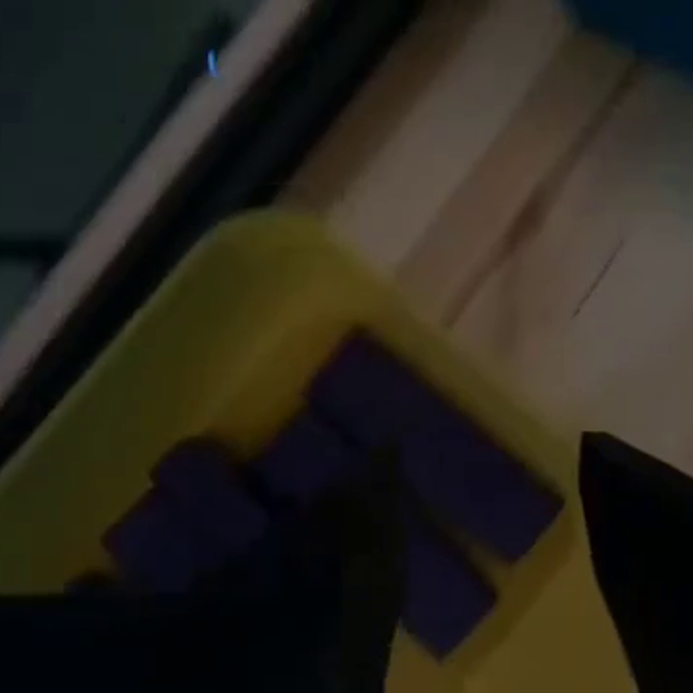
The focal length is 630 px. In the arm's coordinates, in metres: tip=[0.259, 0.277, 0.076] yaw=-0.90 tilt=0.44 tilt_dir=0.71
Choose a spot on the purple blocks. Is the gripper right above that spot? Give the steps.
Purple blocks: pixel (432, 468)
Going straight down, the gripper lands at: (482, 444)
Offset right in the picture ≈ -0.012 m
Offset up in the picture ≈ -0.006 m
Picture right, in the arm's axes = (cos(yaw), sin(yaw)) = (cos(-0.90), sin(-0.90)) = (0.622, -0.783)
Picture up, in the arm's axes = (-sin(yaw), cos(yaw)) = (0.783, 0.622)
Move = offset right · picture right + offset up · picture up = -0.012 · (0.622, -0.783) + (-0.006) · (0.783, 0.622) = (-0.012, 0.006) m
Target = tip + move = (0.259, 0.277) + (-0.012, 0.006) = (0.247, 0.283) m
Length of the move = √((-0.012)² + 0.006²) = 0.013 m
Lined up (within 0.02 m)? 0.013 < 0.02, so yes
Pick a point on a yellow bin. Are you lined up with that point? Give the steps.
Yellow bin: pixel (164, 366)
Going straight down, the gripper lands at: (482, 444)
Offset right in the picture ≈ -0.086 m
Offset up in the picture ≈ 0.021 m
Picture right, in the arm's axes = (cos(yaw), sin(yaw)) = (cos(-0.90), sin(-0.90)) = (0.622, -0.783)
Picture up, in the arm's axes = (-sin(yaw), cos(yaw)) = (0.783, 0.622)
Move = offset right · picture right + offset up · picture up = -0.086 · (0.622, -0.783) + 0.021 · (0.783, 0.622) = (-0.037, 0.080) m
Target = tip + move = (0.259, 0.277) + (-0.037, 0.080) = (0.222, 0.357) m
Length of the move = √((-0.037)² + 0.080²) = 0.088 m
Lined up (within 0.02 m)? 0.088 ≥ 0.02, so no
